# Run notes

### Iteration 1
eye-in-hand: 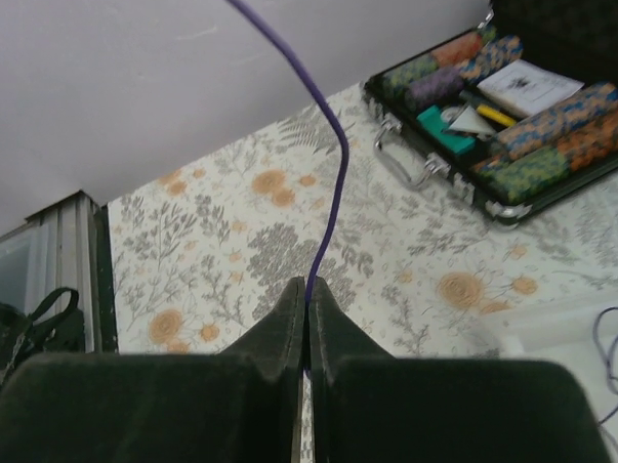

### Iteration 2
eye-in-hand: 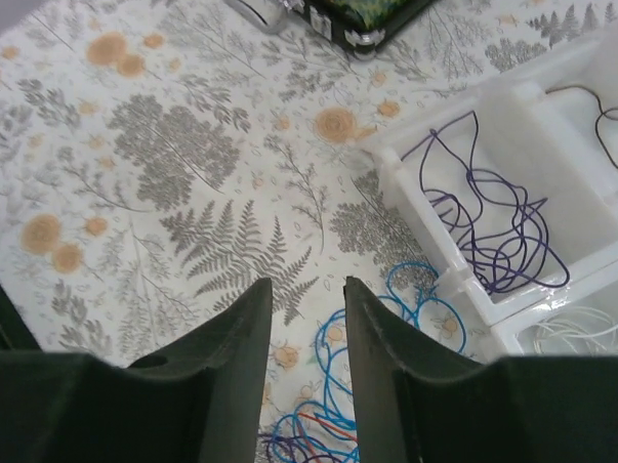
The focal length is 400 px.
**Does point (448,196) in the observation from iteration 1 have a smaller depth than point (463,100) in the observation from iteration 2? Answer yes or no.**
No.

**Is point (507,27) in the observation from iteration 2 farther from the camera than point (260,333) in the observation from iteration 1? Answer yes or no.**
Yes.

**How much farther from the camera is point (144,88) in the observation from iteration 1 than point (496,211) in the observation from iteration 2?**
0.218 metres.

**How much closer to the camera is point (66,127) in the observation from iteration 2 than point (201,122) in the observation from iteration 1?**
0.201 metres.

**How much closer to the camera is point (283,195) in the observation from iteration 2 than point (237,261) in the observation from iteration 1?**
0.085 metres.

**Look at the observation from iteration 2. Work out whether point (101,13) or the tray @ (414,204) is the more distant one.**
Point (101,13).

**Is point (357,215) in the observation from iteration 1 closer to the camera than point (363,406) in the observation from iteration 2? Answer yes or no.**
No.

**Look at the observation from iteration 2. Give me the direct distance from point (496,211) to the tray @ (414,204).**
~0.105 metres.

